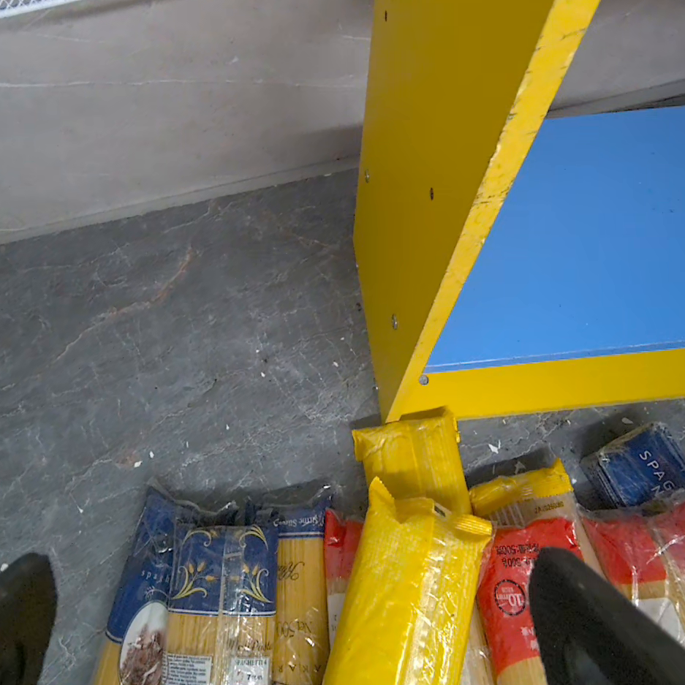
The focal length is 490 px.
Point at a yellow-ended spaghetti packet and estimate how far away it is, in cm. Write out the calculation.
Location: (404, 624)
Opposite edges: (340, 618), (465, 647)
Span in pixels = √((465 - 340)² + (647 - 618)²) = 128 px
Actual span ≈ 8.2 cm
Depth = focal length × actual span / span in pixels = 490 × 8.2 / 128 = 31.4 cm
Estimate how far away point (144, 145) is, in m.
0.54
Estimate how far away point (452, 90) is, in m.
0.20
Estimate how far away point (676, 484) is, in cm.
38.7
